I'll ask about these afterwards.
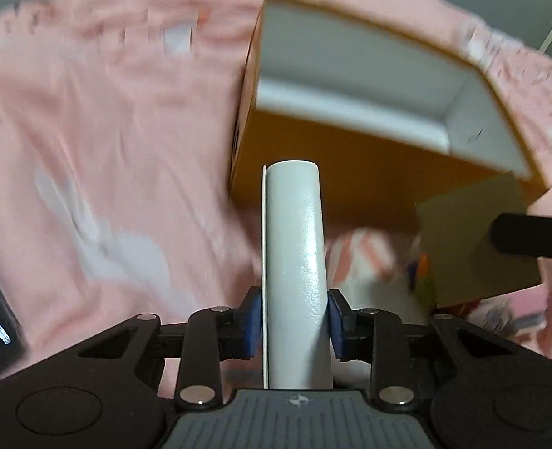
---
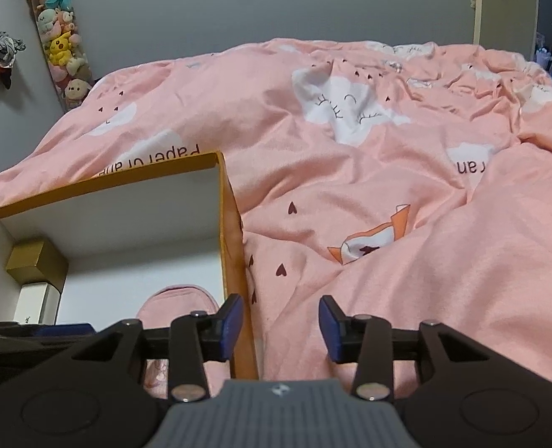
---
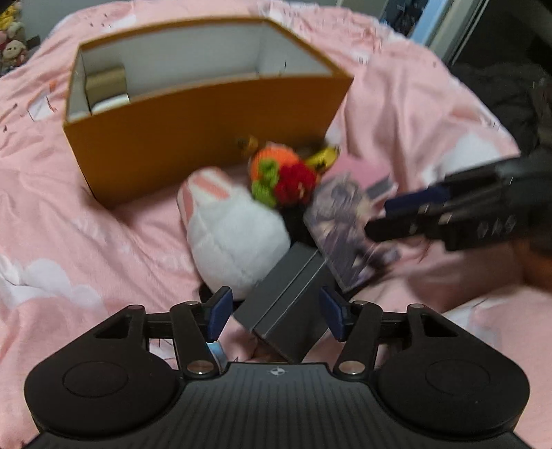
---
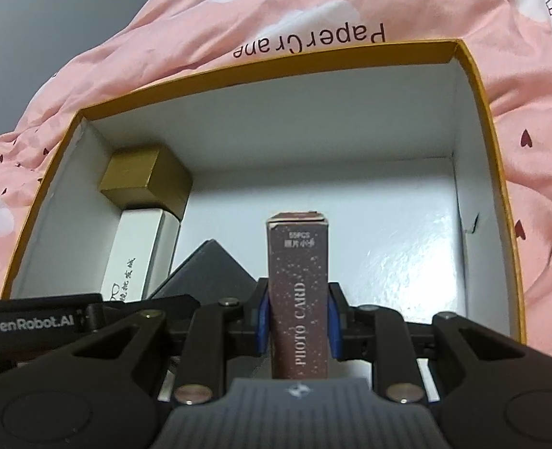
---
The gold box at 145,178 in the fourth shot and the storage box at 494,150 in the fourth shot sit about 25.0 cm from each other.
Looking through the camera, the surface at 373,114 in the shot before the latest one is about 31.6 cm away.
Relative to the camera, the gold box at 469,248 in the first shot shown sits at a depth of 15.5 cm.
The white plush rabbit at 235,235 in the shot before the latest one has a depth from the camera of 18.4 cm.
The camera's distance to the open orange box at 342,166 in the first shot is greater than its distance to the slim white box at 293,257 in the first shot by 7.4 cm.
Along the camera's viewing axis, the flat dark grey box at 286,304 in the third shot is 17.1 cm out.
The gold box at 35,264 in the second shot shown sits 28.0 cm from the camera.
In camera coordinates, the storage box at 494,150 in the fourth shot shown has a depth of 14.1 cm.
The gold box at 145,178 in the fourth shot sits 28.1 cm from the camera.
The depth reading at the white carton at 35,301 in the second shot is 27.9 cm.
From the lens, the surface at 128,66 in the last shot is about 42.3 cm away.
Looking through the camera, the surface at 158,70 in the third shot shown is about 31.5 cm away.
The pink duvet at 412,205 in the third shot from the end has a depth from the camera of 32.3 cm.
